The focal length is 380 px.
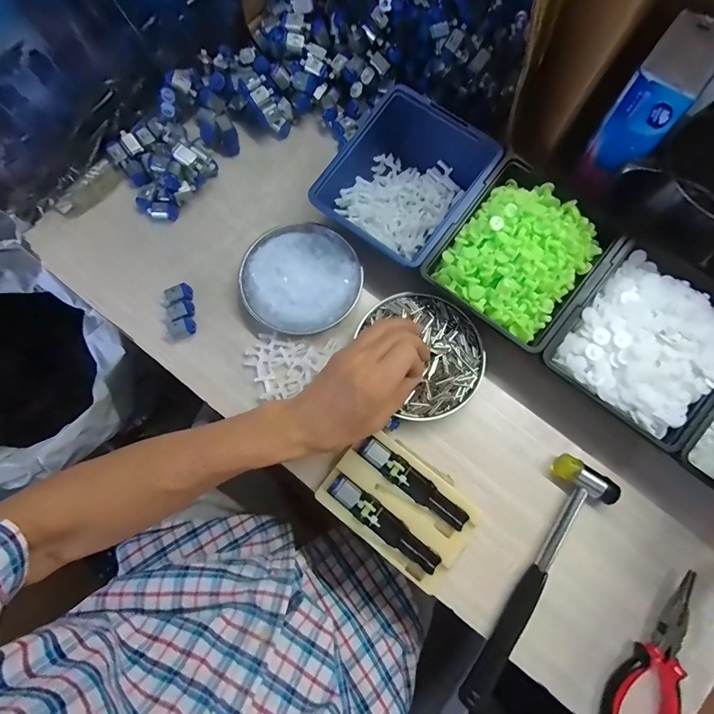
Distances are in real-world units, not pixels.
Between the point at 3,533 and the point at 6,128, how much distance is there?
0.39 meters

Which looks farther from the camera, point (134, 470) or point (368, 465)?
point (368, 465)

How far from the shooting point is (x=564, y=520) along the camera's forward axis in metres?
0.37

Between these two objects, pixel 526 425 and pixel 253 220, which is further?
pixel 253 220

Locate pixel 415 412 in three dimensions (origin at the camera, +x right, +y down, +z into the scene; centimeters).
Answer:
(5.9, 5.6, 38.3)

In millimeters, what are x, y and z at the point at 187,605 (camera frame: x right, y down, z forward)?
(-158, 232, 355)

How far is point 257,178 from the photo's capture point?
47.6cm

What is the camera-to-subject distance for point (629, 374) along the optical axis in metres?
0.35

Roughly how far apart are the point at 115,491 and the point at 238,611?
0.17 meters

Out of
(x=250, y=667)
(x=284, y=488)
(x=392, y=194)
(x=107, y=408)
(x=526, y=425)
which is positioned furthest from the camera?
(x=284, y=488)

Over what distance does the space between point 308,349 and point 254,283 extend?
0.312ft

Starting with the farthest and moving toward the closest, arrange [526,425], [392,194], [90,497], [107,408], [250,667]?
[107,408] → [392,194] → [526,425] → [250,667] → [90,497]

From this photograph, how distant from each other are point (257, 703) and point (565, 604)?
30.0 cm

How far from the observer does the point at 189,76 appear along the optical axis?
1.532 ft

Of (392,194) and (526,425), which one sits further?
(392,194)

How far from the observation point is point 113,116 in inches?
17.95

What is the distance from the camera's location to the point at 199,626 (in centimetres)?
34.4

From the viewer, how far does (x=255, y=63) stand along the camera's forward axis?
47.6 cm

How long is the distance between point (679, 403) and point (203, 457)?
16.72 inches

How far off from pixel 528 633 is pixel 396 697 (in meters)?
0.15

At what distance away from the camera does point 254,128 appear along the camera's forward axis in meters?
0.48

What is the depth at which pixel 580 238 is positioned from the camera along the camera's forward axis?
0.38 m

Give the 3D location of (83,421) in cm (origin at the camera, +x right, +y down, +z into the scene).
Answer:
(-38.0, 8.9, 52.8)
